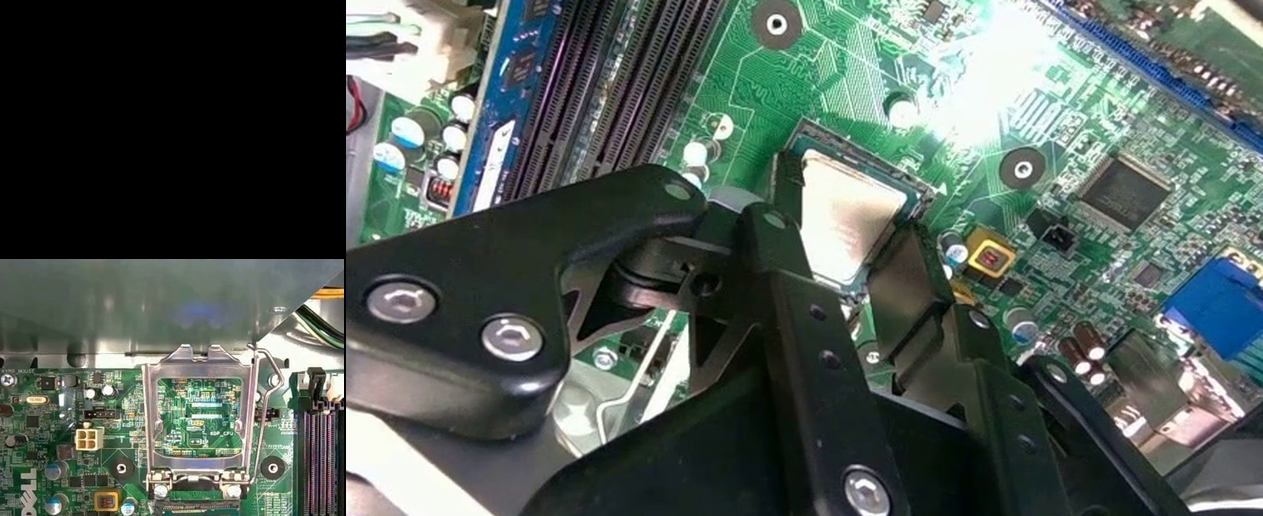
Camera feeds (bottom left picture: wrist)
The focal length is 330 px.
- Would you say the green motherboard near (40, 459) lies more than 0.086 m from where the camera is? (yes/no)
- Yes.
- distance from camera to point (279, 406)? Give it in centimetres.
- I'd estimate 16.2 cm.
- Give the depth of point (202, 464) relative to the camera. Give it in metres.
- About 0.155 m from the camera.
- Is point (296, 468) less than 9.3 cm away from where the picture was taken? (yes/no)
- No.
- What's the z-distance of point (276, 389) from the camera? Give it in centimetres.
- Roughly 16.2 cm from the viewpoint.
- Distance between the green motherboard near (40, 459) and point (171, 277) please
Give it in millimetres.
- Straight line: 125 mm.
